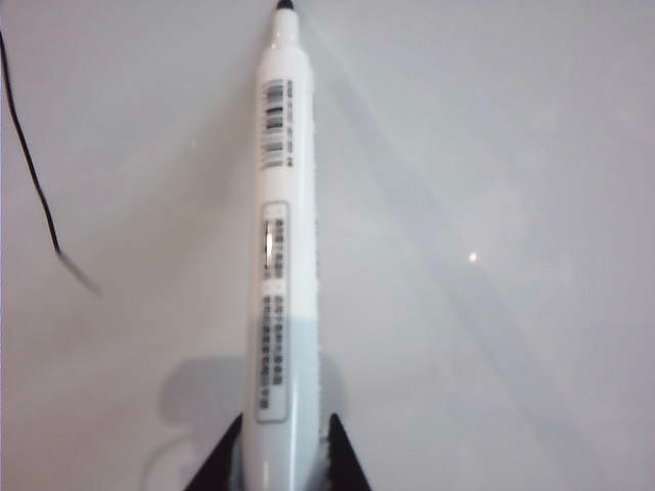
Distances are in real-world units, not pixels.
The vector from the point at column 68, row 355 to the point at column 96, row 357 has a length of 0.7 inches.
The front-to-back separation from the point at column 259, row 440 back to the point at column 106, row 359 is 5.5 inches.
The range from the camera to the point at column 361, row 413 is 8.0 inches.
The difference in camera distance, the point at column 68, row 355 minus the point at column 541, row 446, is 1.6 inches.
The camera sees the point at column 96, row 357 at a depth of 8.9 inches.
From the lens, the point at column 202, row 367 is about 8.3 inches away.
